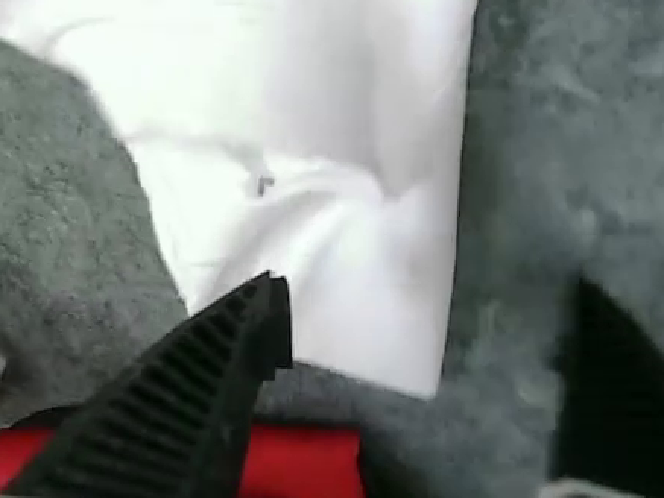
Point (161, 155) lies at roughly 16.4 cm from the camera.
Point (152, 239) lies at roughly 19.0 cm from the camera.
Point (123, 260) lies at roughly 20.0 cm from the camera.
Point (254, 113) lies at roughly 15.1 cm from the camera.
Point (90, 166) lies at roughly 18.1 cm from the camera.
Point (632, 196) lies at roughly 13.9 cm from the camera.
